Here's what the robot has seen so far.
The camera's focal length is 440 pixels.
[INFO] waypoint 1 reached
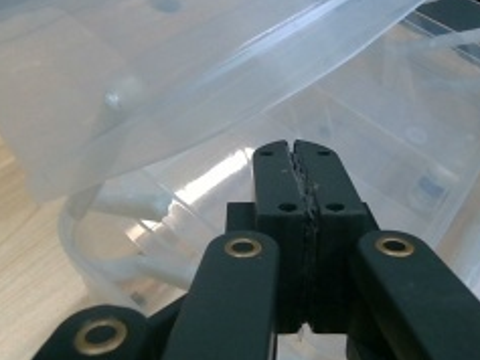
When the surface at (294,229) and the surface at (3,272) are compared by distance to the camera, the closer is the surface at (294,229).
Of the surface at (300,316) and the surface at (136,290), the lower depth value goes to the surface at (300,316).
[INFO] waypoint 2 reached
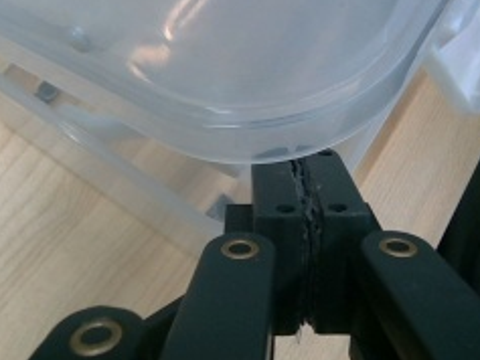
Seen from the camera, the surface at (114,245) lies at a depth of 0.232 m.
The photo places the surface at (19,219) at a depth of 0.231 m.
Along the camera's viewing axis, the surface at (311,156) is 0.121 m out.
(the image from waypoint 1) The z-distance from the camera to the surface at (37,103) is 0.343 m.
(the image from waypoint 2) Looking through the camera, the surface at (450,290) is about 0.064 m away.
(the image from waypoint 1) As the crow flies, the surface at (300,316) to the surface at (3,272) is 0.286 m.
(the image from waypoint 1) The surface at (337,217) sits 0.085 m from the camera.
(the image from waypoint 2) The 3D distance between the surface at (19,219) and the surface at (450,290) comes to 0.221 m.
